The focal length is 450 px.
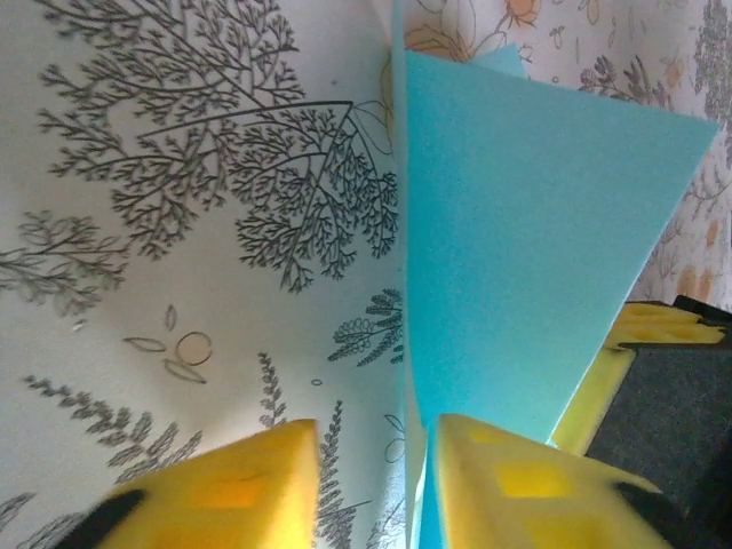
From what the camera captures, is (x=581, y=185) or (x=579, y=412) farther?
(x=579, y=412)

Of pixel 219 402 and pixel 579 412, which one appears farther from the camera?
pixel 579 412

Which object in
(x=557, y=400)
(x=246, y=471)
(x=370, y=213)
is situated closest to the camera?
(x=246, y=471)

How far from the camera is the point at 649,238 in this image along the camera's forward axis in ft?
0.277

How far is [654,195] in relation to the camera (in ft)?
0.273

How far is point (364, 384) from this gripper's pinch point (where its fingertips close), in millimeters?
32

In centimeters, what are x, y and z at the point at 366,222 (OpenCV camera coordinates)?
(-0.1, -1.4, 11.7)

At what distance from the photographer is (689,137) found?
0.272 feet

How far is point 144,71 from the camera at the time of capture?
80mm

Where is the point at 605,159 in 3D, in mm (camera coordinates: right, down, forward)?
(44, -22, 83)

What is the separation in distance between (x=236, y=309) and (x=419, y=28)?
0.288 feet

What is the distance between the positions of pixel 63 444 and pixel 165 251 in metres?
0.040

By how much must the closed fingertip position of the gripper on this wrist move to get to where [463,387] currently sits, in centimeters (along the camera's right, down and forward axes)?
(1.9, -1.0, 0.3)

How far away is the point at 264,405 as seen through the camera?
0.348ft

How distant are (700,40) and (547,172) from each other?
246 mm

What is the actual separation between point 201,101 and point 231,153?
0.037 ft

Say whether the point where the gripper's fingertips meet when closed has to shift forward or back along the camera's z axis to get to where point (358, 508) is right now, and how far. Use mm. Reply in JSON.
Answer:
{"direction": "forward", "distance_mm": 37}

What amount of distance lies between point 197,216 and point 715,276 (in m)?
0.381

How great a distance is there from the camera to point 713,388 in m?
0.112

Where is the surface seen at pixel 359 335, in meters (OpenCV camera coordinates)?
(-0.003, 0.016, 0.121)

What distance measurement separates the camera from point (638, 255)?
85 millimetres

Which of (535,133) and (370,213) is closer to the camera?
(535,133)

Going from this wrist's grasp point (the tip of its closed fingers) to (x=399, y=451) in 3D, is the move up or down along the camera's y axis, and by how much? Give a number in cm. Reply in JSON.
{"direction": "down", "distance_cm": 2.0}

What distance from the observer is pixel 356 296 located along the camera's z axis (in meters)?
0.119

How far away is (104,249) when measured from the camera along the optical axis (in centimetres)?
8.0

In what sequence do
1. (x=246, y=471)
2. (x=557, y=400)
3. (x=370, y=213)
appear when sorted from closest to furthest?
(x=246, y=471) < (x=557, y=400) < (x=370, y=213)

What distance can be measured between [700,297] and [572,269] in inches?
11.94
